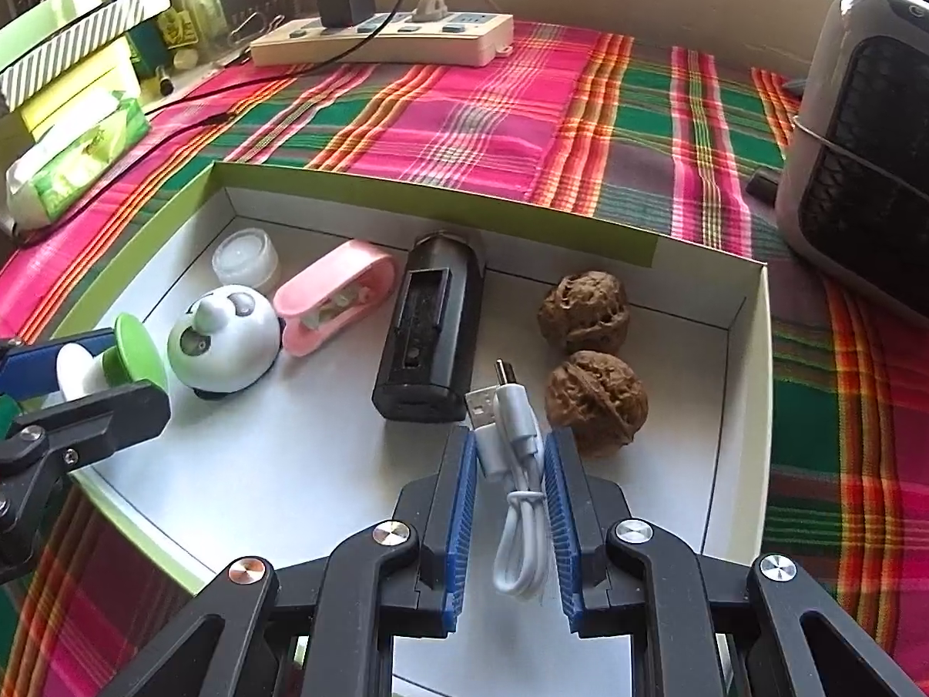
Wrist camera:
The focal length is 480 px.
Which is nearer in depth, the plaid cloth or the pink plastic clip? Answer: The pink plastic clip
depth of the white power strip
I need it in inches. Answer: 12.8 inches
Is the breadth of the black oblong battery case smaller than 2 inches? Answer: Yes
